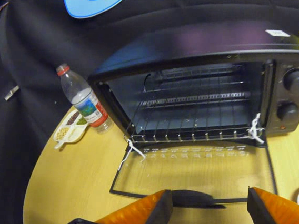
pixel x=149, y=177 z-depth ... 30 cm
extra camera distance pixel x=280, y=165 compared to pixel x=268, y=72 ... 5 cm
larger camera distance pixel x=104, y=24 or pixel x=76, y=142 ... Pixel x=104, y=24
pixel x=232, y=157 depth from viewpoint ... 26 cm
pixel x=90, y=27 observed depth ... 60 cm
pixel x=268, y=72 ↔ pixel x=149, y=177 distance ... 28 cm
